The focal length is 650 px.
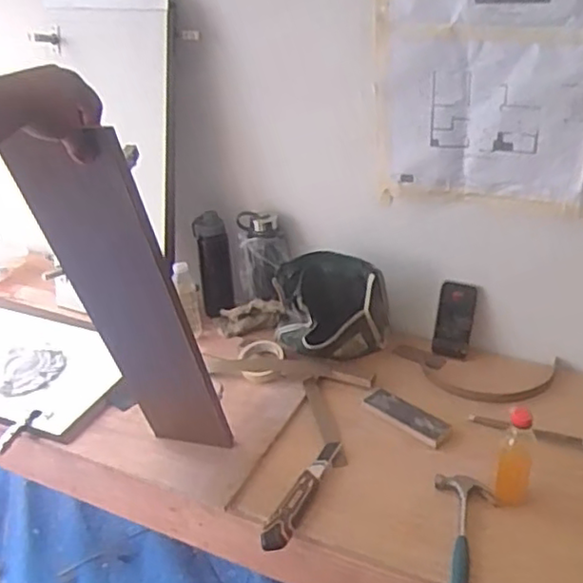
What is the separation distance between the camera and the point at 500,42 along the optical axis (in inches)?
44.48

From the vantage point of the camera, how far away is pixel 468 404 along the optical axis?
128.4cm

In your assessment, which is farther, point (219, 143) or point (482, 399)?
point (219, 143)

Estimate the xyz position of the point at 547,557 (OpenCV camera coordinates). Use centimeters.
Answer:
(38.2, 39.8, 97.8)

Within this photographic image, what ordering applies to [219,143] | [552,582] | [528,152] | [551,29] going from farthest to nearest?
[219,143]
[528,152]
[551,29]
[552,582]

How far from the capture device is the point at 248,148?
68.73 inches

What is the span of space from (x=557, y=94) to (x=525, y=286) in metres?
0.386

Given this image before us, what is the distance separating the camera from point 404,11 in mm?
1184

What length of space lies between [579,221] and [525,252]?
0.120 m

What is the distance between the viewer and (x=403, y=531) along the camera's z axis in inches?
40.83

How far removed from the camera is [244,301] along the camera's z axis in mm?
1590

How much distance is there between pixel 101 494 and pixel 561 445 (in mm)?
873

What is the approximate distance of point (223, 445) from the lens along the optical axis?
119.9cm

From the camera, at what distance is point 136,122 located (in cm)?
155.1

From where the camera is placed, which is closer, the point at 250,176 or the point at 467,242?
the point at 467,242

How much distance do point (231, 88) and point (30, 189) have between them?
0.932 meters

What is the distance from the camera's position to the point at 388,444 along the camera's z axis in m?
1.201

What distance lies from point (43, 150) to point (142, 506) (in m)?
0.744

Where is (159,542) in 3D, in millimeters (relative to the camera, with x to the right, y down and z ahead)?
(-359, 681, 1768)

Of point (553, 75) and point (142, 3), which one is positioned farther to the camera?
point (142, 3)

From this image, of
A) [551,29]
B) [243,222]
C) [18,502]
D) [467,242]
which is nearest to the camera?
[551,29]

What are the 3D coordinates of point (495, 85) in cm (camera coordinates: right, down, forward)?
(36.2, -36.5, 115.8)

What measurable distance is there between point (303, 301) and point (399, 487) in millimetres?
436
